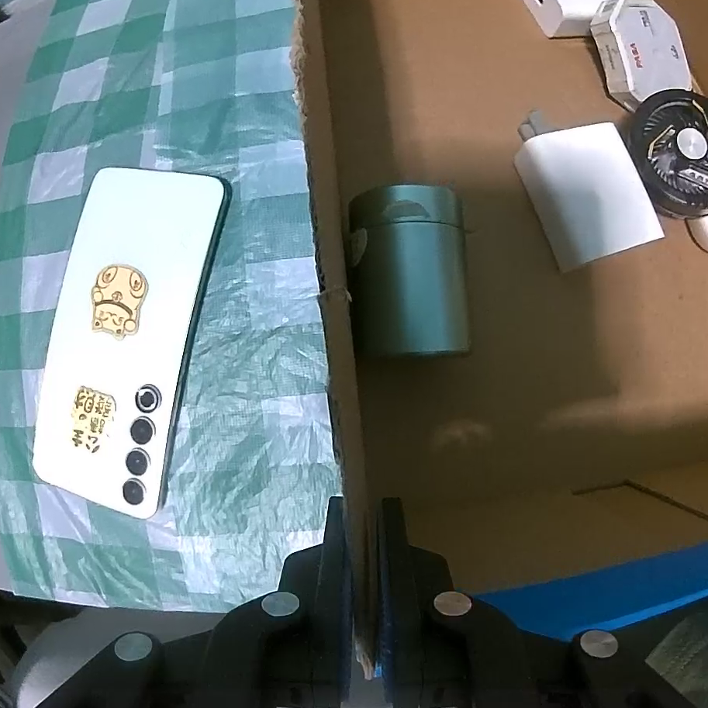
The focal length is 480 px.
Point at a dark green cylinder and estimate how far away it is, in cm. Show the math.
Location: (407, 233)
Endpoints: (403, 184), (412, 356)
Span in pixels = √((412 - 403)² + (356 - 184)²) = 172 px
True span ≈ 6.0 cm
Depth = focal length × true span / span in pixels = 480 × 6.0 / 172 = 16.7 cm
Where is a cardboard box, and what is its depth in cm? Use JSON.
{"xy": [661, 419], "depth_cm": 20.0}
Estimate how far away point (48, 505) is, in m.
0.203
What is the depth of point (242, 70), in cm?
19.5
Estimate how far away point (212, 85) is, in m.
0.195
